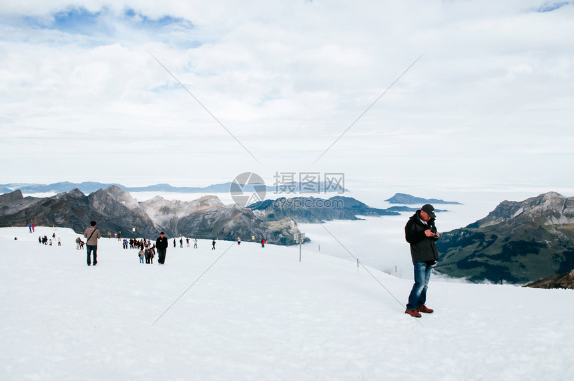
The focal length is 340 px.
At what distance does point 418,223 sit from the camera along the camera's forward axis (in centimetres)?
945

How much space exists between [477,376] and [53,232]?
252 ft

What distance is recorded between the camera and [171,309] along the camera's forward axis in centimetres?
1047

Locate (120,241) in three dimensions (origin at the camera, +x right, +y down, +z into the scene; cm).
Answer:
(-2830, 862, 5834)

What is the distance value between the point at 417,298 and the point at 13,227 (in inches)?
3804

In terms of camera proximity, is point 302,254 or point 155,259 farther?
point 302,254

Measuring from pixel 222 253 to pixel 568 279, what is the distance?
64143mm

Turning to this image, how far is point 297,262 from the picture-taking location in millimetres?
33750

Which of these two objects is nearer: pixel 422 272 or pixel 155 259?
pixel 422 272

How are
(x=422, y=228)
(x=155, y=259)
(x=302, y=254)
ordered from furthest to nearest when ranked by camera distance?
(x=302, y=254), (x=155, y=259), (x=422, y=228)

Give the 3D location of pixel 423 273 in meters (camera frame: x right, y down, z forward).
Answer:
(3.78, 2.29, 9.50)

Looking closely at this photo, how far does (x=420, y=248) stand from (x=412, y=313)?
1.86 metres

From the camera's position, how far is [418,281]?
9.53 m

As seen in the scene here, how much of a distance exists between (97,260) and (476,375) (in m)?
21.4

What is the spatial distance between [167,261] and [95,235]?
249 inches

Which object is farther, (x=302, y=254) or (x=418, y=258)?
(x=302, y=254)

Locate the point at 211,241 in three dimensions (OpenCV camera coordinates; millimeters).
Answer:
(-13572, 9088, 61500)

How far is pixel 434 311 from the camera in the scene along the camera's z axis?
10234 mm

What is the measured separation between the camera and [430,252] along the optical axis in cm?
926

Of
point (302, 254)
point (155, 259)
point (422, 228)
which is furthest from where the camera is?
point (302, 254)

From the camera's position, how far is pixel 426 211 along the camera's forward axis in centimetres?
929

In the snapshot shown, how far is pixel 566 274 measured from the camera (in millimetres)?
75875

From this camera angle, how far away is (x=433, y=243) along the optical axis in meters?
9.55
